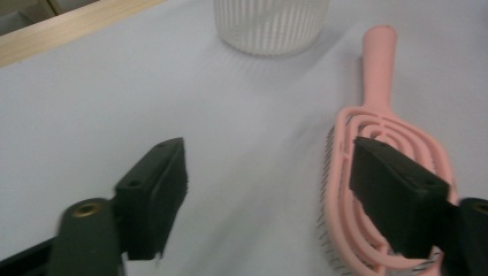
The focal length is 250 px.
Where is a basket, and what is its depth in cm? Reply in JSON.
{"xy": [271, 22], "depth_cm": 22.1}
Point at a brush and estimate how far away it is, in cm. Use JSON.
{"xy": [380, 115], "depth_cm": 18.0}
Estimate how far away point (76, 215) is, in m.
0.062
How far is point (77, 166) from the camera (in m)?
0.177
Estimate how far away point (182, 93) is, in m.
0.221
